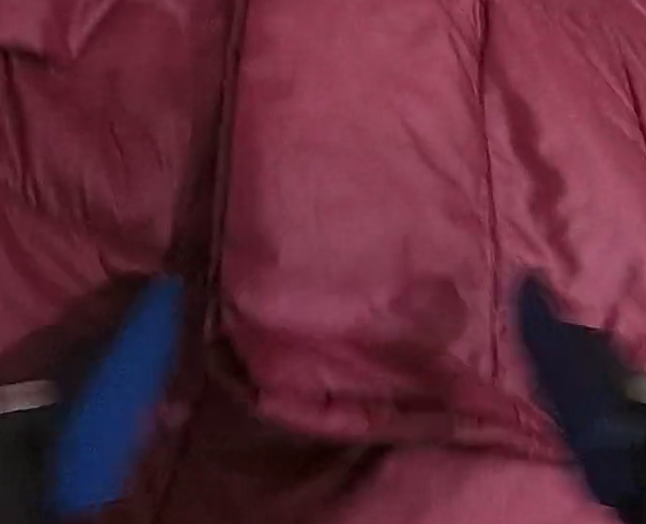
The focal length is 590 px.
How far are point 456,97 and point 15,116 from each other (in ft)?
0.381

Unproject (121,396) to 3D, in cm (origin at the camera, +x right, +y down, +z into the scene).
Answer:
(-3.0, 2.2, 8.5)

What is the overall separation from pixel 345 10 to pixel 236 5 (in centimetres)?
3.0

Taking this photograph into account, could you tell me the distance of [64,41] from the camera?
0.406 feet

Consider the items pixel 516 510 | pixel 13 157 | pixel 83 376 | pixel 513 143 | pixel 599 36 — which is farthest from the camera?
pixel 599 36

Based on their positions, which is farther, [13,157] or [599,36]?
[599,36]

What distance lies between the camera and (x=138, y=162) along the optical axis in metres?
0.128

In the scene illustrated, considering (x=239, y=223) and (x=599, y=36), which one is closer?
(x=239, y=223)

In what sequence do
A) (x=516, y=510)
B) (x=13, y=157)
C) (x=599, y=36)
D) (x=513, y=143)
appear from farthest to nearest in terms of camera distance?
(x=599, y=36) → (x=513, y=143) → (x=516, y=510) → (x=13, y=157)

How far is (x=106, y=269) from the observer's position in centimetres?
12.1

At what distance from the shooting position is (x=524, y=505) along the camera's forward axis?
0.139 meters

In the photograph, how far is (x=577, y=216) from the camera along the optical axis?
0.169 meters

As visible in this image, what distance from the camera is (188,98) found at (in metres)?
0.135

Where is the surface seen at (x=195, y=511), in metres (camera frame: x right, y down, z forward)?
(-0.027, 0.055, 0.117)

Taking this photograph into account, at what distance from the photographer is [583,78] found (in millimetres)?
186

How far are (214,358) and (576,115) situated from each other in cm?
13.8

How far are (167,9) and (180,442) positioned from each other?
0.104m

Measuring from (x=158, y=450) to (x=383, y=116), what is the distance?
0.314 ft

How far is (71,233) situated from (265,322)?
0.046m

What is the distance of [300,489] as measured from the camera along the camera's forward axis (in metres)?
0.125

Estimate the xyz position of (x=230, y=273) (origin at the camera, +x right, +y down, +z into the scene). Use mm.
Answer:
(-19, 3, 123)

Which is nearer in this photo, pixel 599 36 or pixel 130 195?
pixel 130 195

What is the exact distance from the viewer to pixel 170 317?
10.5 cm
